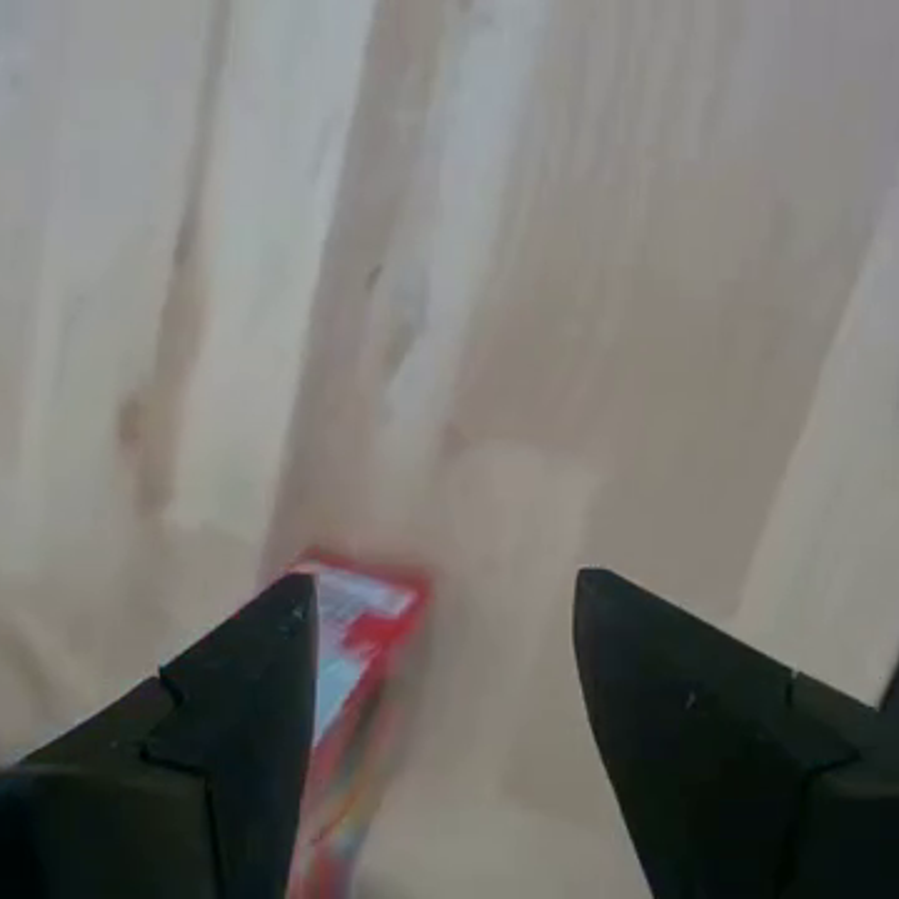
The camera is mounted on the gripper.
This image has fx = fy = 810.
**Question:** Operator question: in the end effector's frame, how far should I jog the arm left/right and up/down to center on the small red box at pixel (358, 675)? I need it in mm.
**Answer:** Move 12 millimetres to the left and 68 millimetres down.

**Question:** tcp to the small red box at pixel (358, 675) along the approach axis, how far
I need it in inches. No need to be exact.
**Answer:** The small red box at pixel (358, 675): 3 inches.

